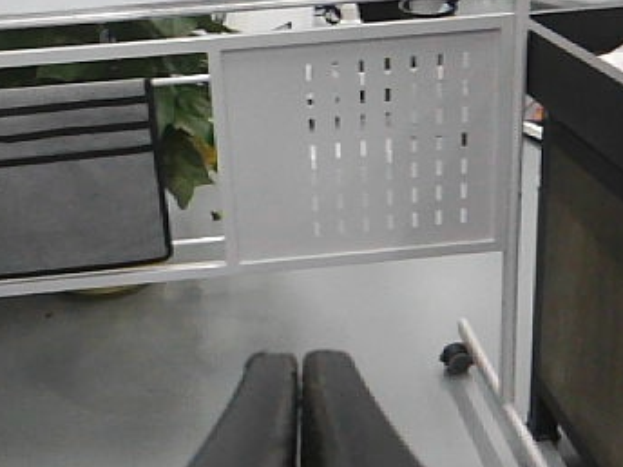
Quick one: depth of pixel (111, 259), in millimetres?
1389

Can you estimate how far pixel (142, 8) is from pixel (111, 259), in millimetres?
393

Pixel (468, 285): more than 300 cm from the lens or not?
no

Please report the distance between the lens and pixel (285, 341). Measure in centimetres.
200.3

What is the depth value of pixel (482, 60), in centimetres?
132.5

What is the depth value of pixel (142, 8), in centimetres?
124.5

